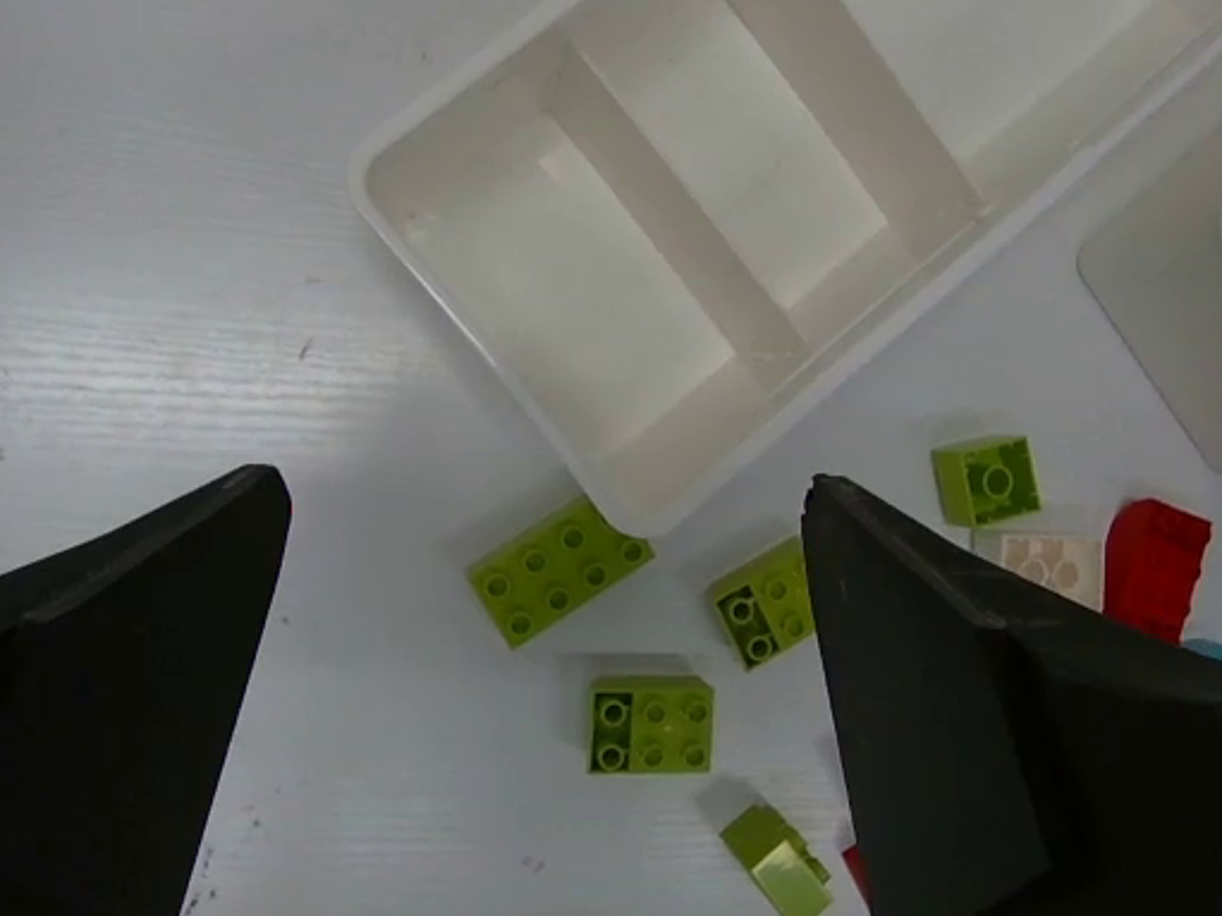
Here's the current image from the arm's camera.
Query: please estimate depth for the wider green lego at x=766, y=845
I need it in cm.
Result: about 34.4 centimeters
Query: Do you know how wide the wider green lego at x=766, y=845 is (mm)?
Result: about 23 millimeters
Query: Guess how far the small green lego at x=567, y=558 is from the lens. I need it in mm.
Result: about 339 millimeters
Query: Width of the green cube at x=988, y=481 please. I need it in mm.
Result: about 38 millimeters
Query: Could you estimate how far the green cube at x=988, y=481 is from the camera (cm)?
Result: about 38.1 centimeters
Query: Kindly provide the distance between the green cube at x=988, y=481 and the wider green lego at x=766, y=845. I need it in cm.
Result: about 16.7 centimeters
